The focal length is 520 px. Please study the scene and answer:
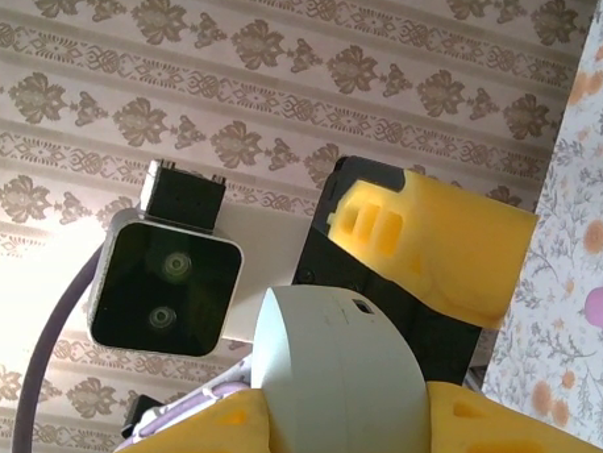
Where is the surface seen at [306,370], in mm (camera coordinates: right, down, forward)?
(1, 23, 81)

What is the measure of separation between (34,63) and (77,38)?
6.6cm

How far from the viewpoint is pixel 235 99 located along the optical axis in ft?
2.387

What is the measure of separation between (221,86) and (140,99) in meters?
0.113

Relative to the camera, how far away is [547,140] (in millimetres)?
753

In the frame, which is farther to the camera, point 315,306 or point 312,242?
point 312,242

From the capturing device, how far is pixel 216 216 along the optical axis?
0.189m

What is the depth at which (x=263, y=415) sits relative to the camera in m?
0.082

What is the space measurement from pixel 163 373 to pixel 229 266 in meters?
0.685

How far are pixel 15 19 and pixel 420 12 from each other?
1.792 ft

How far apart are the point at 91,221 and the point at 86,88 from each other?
0.605 feet

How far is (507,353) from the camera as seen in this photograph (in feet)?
2.278

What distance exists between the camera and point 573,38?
724 mm

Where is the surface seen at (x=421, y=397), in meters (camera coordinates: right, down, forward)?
(0.020, 0.028, 0.083)

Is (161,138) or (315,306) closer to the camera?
(315,306)

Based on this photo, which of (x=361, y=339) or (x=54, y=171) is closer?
(x=361, y=339)

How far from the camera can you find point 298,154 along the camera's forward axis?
2.449 feet

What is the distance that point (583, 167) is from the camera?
60.5 centimetres

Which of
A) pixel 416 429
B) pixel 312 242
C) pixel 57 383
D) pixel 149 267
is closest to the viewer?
pixel 416 429

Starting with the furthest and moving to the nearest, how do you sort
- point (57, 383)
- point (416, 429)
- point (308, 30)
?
point (57, 383)
point (308, 30)
point (416, 429)

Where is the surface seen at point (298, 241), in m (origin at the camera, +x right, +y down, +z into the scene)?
(-0.001, 0.006, 0.198)

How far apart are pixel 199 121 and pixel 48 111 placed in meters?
0.203

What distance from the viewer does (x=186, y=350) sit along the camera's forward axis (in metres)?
0.183
